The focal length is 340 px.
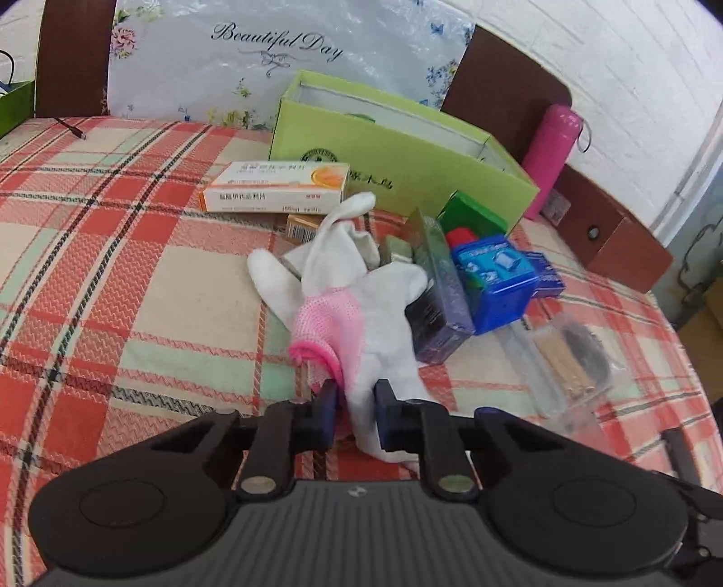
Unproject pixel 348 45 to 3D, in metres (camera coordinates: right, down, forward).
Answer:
(-0.010, -0.334, 0.338)

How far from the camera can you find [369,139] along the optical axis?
0.275m

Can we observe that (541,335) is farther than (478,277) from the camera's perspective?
Yes

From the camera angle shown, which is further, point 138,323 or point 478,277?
point 478,277

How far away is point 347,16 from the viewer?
306 millimetres

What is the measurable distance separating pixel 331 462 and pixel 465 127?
1.465 ft

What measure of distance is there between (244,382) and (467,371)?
0.155 metres

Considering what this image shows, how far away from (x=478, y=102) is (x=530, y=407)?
0.422m

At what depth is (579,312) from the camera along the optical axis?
35.7 cm

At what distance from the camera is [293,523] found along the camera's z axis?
50 mm

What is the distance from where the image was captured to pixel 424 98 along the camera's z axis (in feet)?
1.311

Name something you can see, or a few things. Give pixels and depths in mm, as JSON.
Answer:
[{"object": "pink cuff", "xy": [357, 298], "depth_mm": 170}, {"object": "orange-white medicine box", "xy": [276, 185], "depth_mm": 242}]

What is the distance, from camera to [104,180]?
0.237 meters

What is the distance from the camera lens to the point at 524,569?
0.116 ft

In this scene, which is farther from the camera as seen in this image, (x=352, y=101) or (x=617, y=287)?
(x=617, y=287)

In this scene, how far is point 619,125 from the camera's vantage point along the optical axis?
0.433 m

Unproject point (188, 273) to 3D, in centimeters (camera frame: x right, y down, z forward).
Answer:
(-11.4, -2.1, 20.7)

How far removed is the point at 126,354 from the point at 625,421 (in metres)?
0.434
